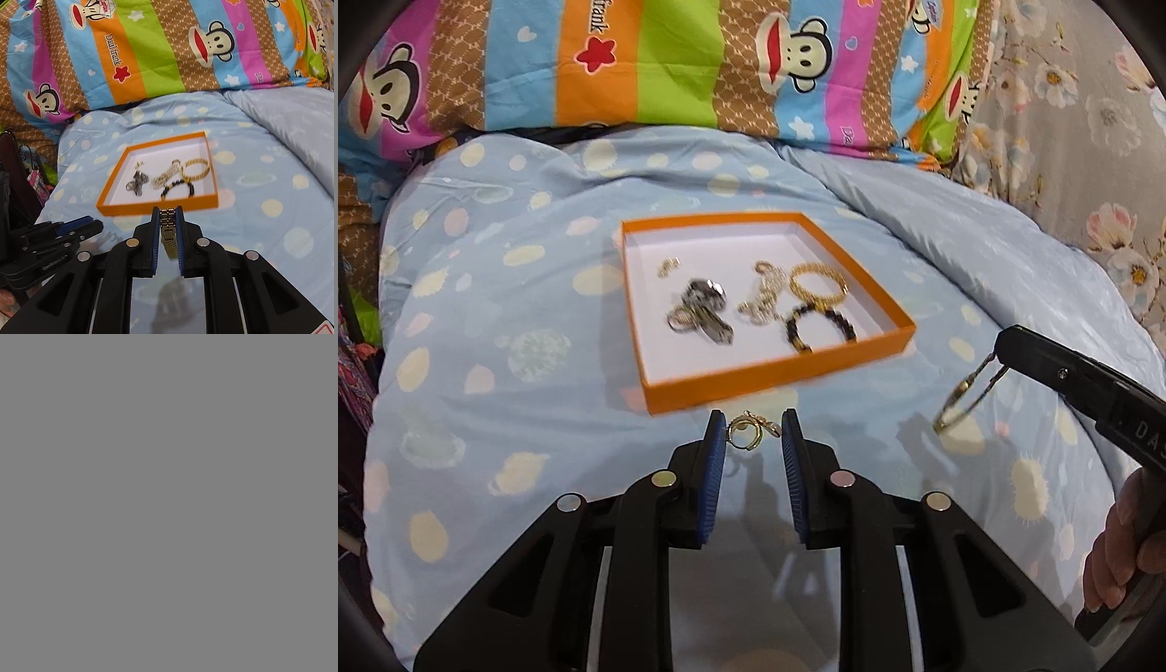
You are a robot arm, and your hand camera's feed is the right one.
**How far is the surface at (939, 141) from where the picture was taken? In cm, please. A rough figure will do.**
The surface at (939, 141) sits about 78 cm away.

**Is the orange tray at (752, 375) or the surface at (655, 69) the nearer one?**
The orange tray at (752, 375) is the nearer one.

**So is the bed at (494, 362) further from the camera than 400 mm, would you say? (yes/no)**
no

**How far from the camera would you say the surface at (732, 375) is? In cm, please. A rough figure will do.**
Roughly 18 cm.

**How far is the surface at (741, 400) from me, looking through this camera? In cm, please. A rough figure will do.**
Roughly 19 cm from the viewpoint.

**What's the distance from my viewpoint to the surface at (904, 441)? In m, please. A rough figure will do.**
Roughly 0.19 m from the viewpoint.

